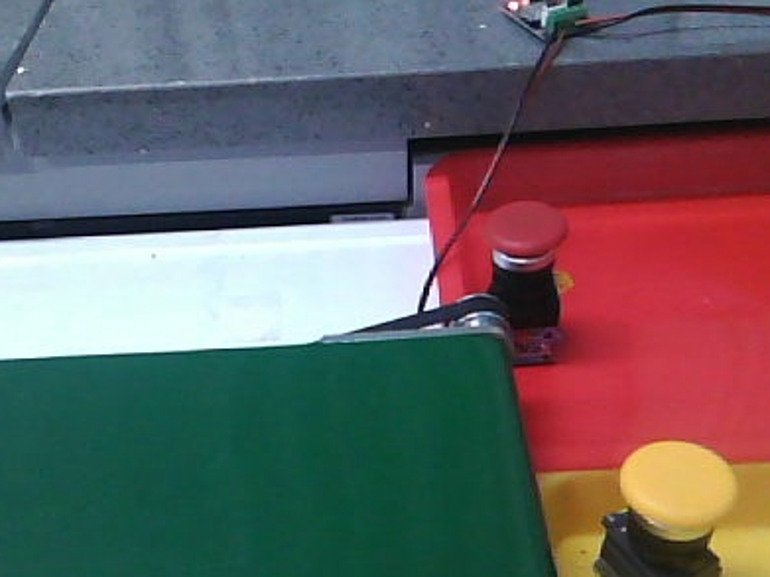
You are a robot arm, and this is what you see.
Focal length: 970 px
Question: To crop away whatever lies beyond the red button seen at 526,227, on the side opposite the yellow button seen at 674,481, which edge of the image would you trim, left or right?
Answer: left

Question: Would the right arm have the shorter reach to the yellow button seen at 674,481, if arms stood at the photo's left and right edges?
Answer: yes

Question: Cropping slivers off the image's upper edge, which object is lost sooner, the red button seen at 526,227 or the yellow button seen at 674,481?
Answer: the red button

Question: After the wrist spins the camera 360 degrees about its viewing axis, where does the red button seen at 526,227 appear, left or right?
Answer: right

